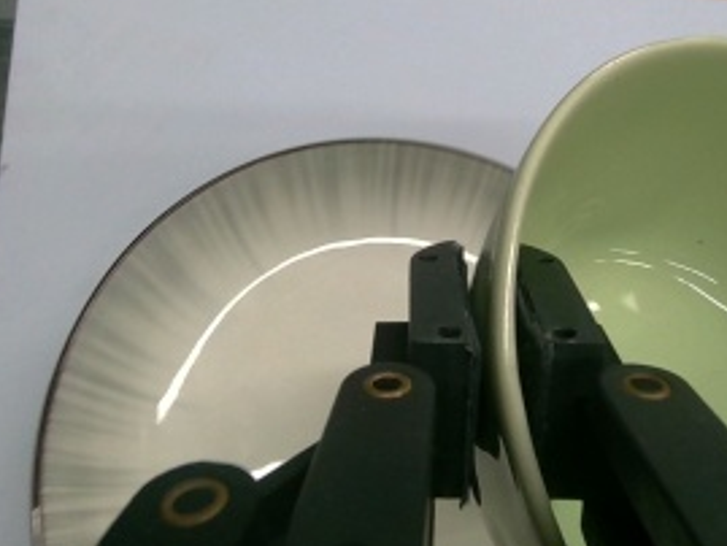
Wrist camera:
Q: How far into the scene is pixel column 514, row 331, counting from the camera?
(a) 4cm
(b) 8cm
(c) 17cm
A: (b) 8cm
Q: Depth reading at pixel column 271, row 4?
(a) 5cm
(b) 25cm
(c) 8cm
(d) 15cm
A: (b) 25cm
Q: Could you work out the distance between pixel column 514, row 331 and pixel column 439, row 28?
(a) 79cm
(b) 34cm
(c) 52cm
(d) 23cm
A: (d) 23cm
Q: what is distance of pixel column 266, row 441 to the camera
(a) 16cm
(b) 48cm
(c) 28cm
A: (a) 16cm
Q: Is it the case that pixel column 371, row 101 is closer to the camera than pixel column 63, row 512?
(a) No
(b) Yes
A: (a) No
Q: need distance pixel column 266, row 441 to pixel column 506, row 133
(a) 16cm
(b) 31cm
(c) 8cm
A: (a) 16cm
Q: What is the depth value of pixel column 439, row 28?
(a) 12cm
(b) 27cm
A: (b) 27cm
